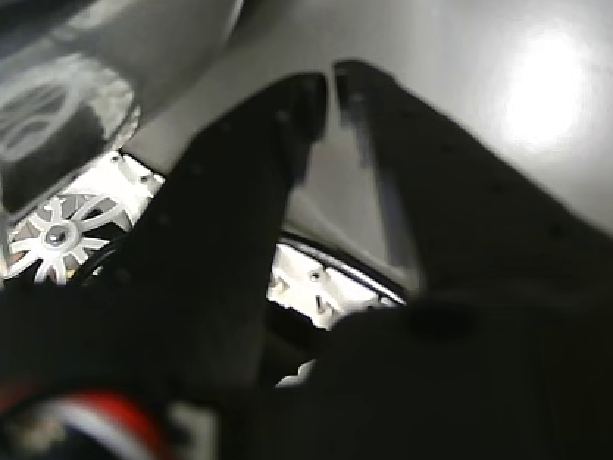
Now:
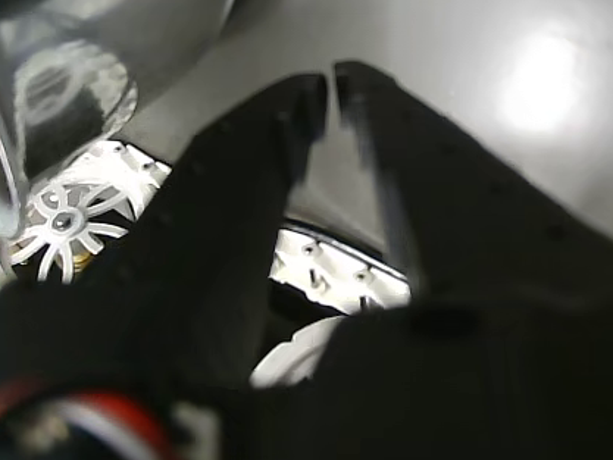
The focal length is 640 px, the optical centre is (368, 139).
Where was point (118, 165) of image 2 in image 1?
[115, 177]
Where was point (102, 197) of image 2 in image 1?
[98, 209]
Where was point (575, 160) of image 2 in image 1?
[606, 198]
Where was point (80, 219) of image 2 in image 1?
[74, 234]
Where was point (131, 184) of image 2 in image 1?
[128, 196]
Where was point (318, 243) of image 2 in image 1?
[325, 268]
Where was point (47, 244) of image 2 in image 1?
[40, 259]
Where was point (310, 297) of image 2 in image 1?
[316, 323]
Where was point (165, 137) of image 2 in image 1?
[164, 150]
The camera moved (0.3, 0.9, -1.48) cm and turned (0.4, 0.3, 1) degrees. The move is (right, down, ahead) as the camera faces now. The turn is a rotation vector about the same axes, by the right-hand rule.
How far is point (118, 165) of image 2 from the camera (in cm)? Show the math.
Match in image 1: (115, 177)
Lens distortion: too large to triangulate
Estimated depth ≈ 30.3 cm
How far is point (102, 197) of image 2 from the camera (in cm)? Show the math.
Match in image 1: (98, 209)
Lens distortion: too large to triangulate
Estimated depth ≈ 29.4 cm
